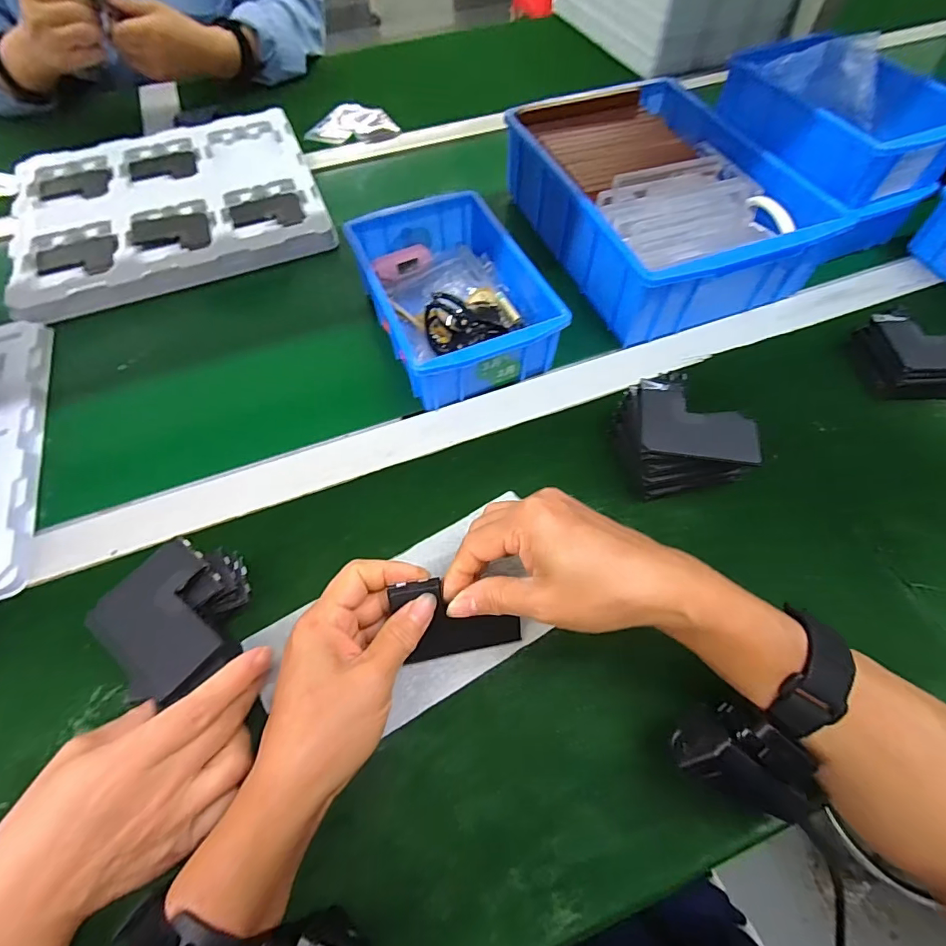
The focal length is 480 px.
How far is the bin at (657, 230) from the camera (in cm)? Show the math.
Endpoints: (518, 109), (763, 305)
True span ≈ 31.2 cm
Span in the image = √((763 − 518)² + (305 − 109)²) = 314 px
Depth = focal length × true span / span in the image = 480 × 31.2 / 314 = 47.7 cm
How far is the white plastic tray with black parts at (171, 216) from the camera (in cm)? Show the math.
Endpoints: (8, 251), (313, 175)
True span ≈ 35.8 cm
Span in the image = √((313 − 8)² + (251 − 175)²) = 314 px
Depth = focal length × true span / span in the image = 480 × 35.8 / 314 = 54.7 cm
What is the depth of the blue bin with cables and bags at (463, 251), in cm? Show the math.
Endpoints: (427, 198), (500, 388)
True span ≈ 18.2 cm
Span in the image = √((500 − 427)² + (388 − 198)²) = 204 px
Depth = focal length × true span / span in the image = 480 × 18.2 / 204 = 42.8 cm
